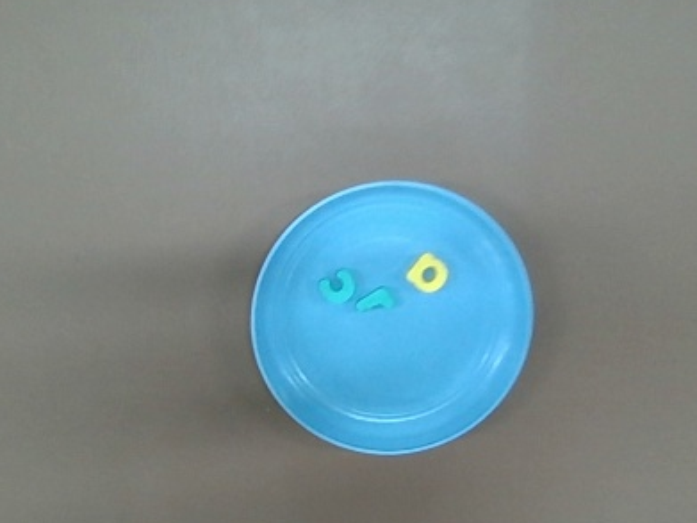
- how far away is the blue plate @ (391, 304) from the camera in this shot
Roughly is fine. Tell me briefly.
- Estimated at 492 mm.
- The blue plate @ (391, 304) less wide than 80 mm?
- no
